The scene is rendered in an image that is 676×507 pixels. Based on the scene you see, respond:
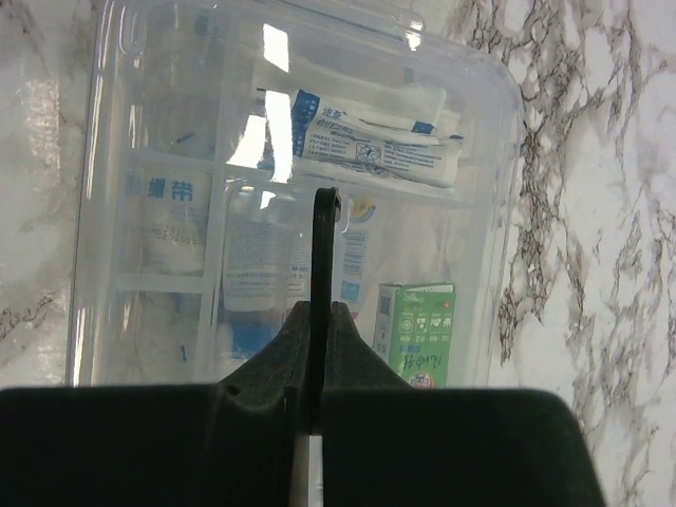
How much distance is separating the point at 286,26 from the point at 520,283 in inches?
11.15

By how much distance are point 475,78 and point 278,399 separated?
33.6cm

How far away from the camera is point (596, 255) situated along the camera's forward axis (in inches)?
16.01

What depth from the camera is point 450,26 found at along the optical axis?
12.51 inches

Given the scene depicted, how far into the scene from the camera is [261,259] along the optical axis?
26.7 cm

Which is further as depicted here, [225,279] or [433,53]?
[433,53]

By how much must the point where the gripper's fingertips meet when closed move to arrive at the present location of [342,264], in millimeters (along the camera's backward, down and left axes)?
(-142, -13, -7)

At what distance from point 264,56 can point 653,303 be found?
469 millimetres

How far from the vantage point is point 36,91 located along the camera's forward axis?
22.6 centimetres

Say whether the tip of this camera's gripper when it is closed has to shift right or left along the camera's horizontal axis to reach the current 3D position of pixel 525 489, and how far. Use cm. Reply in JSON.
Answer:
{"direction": "right", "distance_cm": 1.9}

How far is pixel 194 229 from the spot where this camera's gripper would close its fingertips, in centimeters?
14.3

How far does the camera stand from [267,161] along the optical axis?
26.4 centimetres

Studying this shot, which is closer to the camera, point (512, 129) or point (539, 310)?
point (512, 129)

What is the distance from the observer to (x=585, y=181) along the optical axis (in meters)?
0.390

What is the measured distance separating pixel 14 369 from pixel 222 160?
17.1cm

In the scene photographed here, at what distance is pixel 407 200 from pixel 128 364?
22.2 cm

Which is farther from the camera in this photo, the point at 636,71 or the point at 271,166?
the point at 636,71

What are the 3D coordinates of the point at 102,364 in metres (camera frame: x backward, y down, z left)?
(-0.252, 0.067, 0.146)

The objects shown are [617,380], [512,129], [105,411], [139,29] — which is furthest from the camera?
[617,380]

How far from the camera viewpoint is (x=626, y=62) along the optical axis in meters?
0.395

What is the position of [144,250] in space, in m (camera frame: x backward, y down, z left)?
(-0.253, -0.003, 0.121)

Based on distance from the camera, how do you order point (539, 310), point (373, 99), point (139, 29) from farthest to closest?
point (539, 310), point (373, 99), point (139, 29)

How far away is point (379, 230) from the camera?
12.12 inches

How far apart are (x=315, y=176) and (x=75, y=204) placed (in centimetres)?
14.5

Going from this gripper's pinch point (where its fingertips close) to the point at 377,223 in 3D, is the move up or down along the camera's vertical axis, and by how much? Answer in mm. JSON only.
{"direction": "up", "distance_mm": 43}

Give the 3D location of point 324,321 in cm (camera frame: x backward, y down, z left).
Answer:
(-11.9, 1.9, 0.5)

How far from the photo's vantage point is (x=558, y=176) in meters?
0.376
